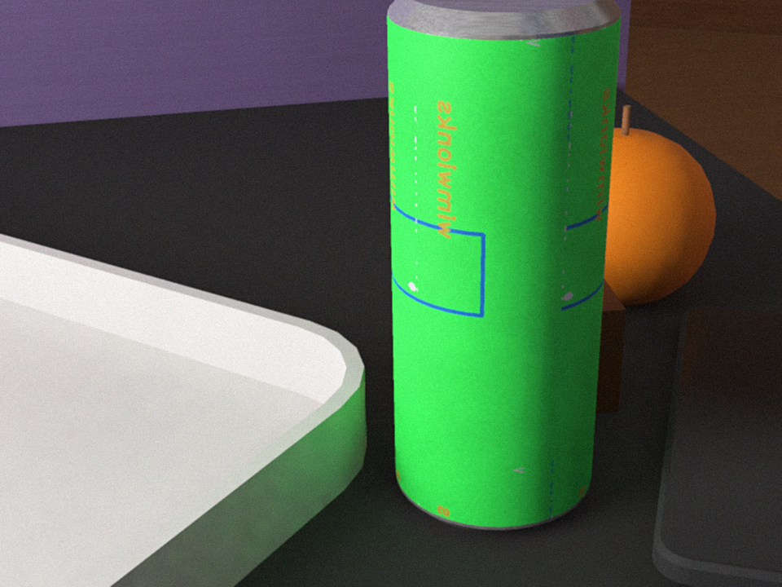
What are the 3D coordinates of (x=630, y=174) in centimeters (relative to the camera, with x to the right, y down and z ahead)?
(7.9, -3.9, 39.4)

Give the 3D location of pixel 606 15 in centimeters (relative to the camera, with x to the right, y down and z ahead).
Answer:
(4.7, -6.1, 26.1)

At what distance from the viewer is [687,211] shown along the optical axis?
0.396 metres

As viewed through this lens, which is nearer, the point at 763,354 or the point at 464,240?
the point at 464,240

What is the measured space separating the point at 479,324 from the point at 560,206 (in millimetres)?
34

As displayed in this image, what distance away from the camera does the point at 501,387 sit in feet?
0.937

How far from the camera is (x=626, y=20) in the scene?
27.08 inches

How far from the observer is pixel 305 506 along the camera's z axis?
312 mm

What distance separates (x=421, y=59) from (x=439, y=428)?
9.2 cm

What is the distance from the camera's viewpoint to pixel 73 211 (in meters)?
0.522

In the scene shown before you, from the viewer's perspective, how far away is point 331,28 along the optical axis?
65.3 cm

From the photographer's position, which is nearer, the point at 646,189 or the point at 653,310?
the point at 646,189

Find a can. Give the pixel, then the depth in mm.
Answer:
(498,251), 271 mm

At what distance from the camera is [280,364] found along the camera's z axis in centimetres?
37.0

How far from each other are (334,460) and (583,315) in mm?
80

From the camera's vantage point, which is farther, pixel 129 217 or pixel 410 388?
pixel 129 217

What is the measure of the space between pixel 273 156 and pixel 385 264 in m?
0.143

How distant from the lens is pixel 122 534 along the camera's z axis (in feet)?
1.005
